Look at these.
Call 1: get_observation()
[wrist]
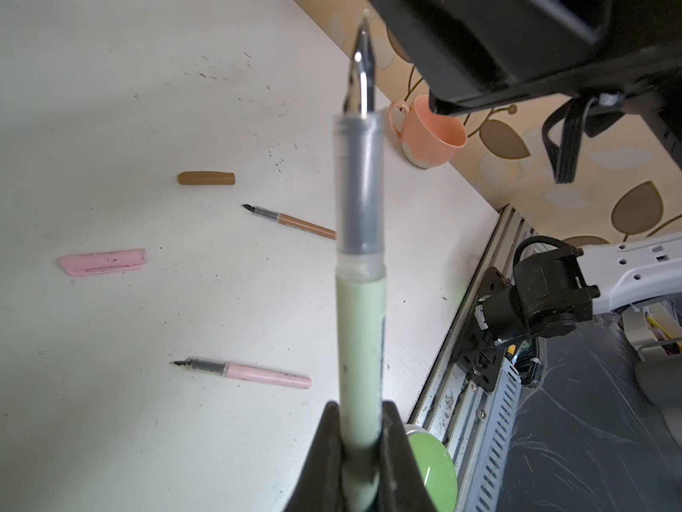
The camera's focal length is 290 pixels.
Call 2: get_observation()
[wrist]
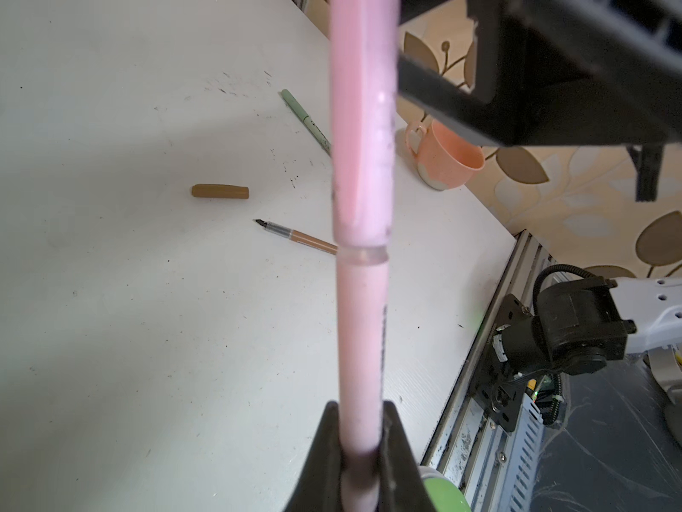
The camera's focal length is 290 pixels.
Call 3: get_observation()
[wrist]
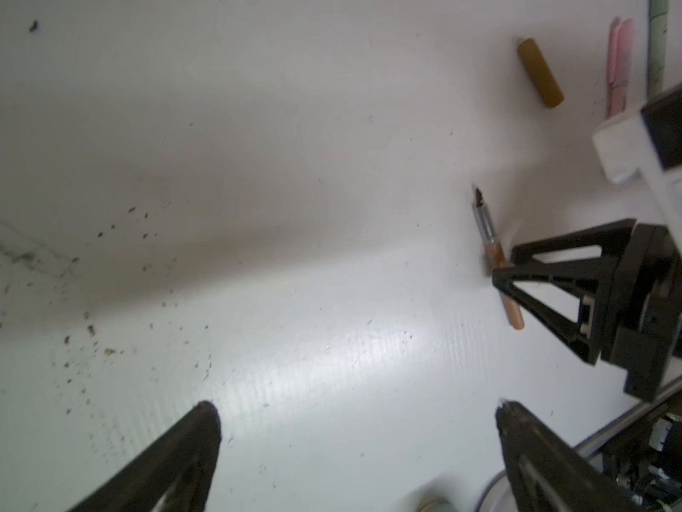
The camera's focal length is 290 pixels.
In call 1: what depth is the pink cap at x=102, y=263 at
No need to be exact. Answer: 26 cm
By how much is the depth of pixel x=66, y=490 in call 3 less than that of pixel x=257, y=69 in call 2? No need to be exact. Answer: 32 cm
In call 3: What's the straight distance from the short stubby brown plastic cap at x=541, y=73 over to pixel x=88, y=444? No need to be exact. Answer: 38 cm
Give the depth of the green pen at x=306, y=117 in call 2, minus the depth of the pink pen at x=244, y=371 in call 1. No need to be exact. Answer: 18 cm
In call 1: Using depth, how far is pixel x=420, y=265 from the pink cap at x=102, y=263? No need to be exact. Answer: 37 cm
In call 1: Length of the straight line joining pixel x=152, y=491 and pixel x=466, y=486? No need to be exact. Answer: 30 cm
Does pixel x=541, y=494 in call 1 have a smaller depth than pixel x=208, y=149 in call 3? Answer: Nope
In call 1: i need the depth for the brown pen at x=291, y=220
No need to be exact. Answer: 36 cm
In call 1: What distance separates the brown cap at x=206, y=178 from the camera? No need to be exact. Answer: 34 cm
